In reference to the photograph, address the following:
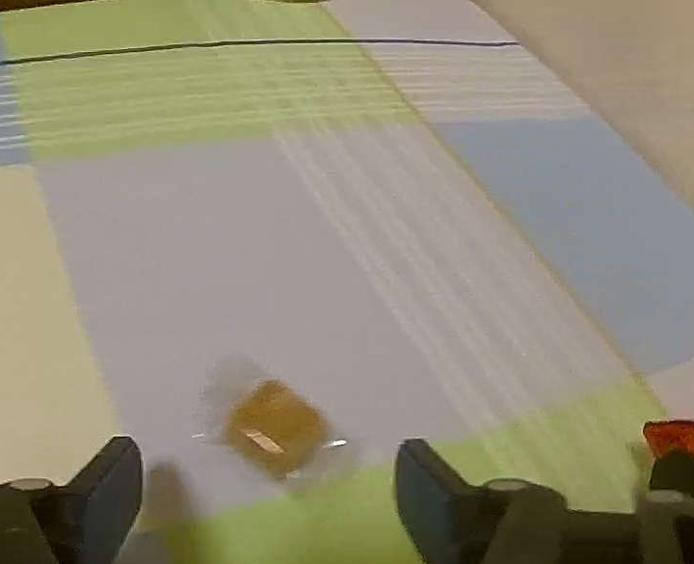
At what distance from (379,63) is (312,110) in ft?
0.21

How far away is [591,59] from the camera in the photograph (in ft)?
1.25

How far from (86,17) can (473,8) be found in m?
0.24

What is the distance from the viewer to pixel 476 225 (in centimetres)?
28.3

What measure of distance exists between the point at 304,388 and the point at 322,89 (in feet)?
0.53

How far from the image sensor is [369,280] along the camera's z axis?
0.25m

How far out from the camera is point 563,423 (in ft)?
0.74

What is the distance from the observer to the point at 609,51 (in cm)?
36.8

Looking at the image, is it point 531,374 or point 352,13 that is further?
point 352,13

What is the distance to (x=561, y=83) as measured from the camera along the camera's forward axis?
391 mm

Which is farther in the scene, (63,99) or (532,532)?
(63,99)

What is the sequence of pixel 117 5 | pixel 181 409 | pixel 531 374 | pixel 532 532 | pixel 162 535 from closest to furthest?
pixel 532 532 < pixel 162 535 < pixel 181 409 < pixel 531 374 < pixel 117 5

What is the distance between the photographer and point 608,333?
261 millimetres

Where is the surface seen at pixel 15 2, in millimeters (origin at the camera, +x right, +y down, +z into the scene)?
(-158, -137, 305)

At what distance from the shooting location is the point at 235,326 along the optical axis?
21.9cm

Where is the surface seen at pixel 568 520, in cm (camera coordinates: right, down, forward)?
(3.2, 3.3, 9.5)

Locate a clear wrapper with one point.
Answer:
[272,422]

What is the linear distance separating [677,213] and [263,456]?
0.822ft
